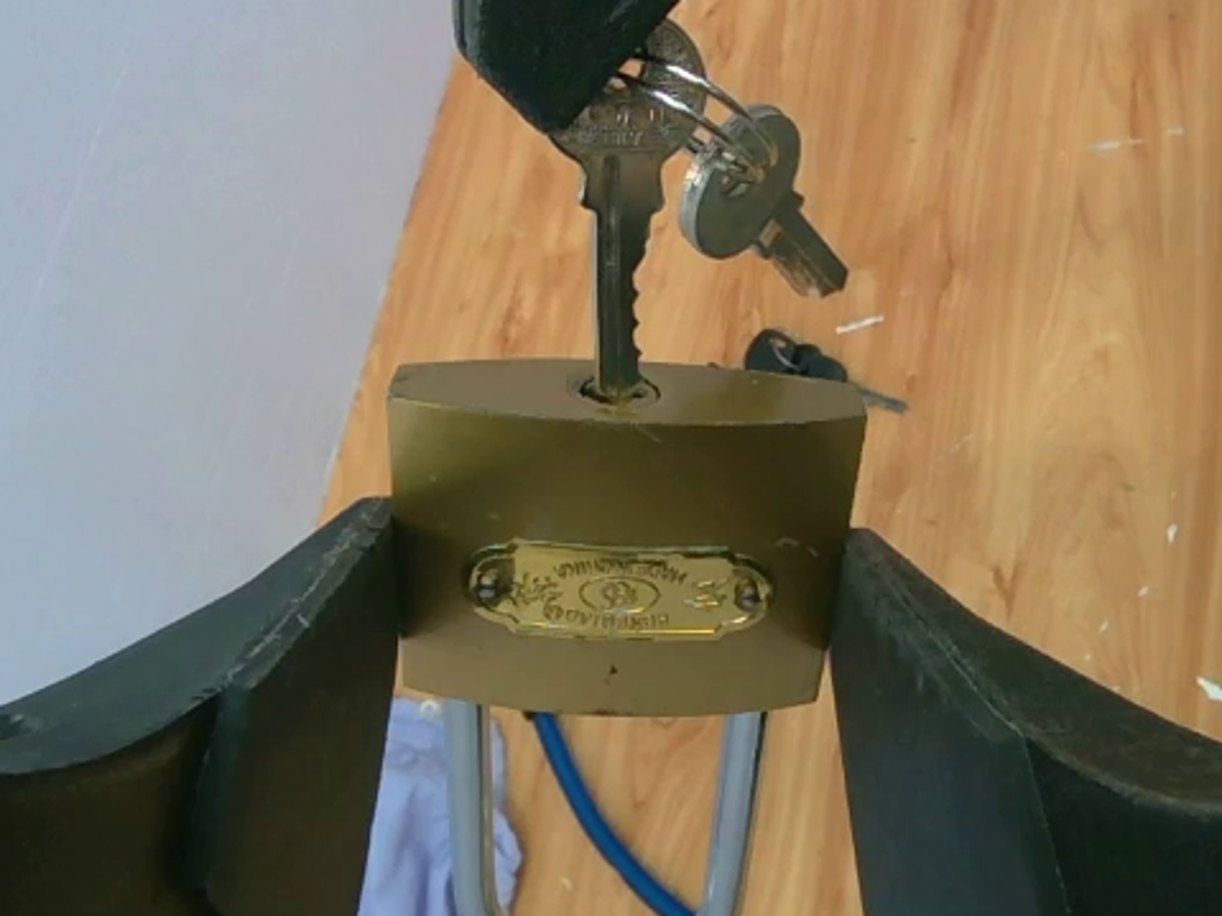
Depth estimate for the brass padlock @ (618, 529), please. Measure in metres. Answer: Somewhere near 0.129 metres.
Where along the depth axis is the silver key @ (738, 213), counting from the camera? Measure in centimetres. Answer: Around 13.3 centimetres.
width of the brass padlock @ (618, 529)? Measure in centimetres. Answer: Close to 5.3 centimetres.
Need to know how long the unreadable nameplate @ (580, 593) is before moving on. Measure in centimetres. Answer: About 3.6 centimetres, I think.
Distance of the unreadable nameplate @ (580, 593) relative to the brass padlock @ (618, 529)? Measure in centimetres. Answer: Close to 1.0 centimetres.
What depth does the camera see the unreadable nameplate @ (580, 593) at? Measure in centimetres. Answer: 13.2 centimetres or so.
